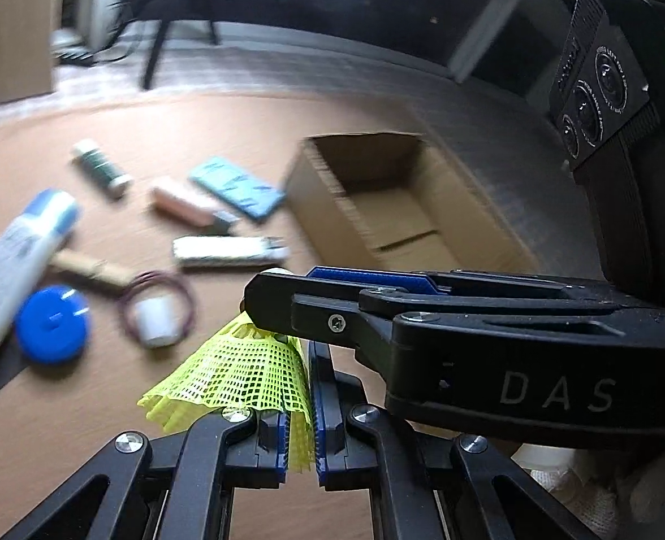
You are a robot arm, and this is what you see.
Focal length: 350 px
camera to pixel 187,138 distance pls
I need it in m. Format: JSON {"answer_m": 0.296}
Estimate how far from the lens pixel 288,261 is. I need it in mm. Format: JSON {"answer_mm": 271}
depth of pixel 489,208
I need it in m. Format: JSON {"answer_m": 0.471}
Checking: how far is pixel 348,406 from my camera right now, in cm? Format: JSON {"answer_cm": 8.5}
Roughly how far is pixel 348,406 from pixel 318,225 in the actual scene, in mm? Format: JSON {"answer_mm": 198}
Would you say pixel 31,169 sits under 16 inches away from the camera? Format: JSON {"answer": true}
